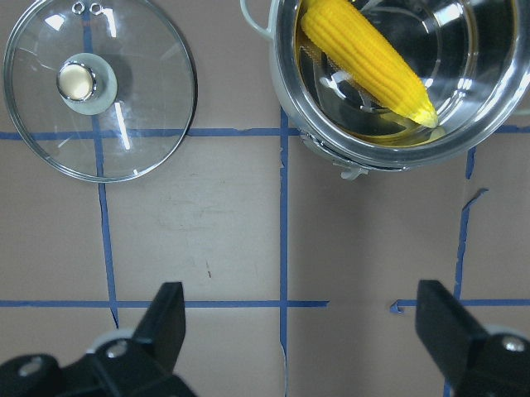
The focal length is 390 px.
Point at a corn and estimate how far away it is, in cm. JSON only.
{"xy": [334, 24], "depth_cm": 37.7}
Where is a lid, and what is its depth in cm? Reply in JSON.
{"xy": [100, 78], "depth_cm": 43.6}
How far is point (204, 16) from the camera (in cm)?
46.5
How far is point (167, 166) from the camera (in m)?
0.50
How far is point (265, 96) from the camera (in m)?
0.48
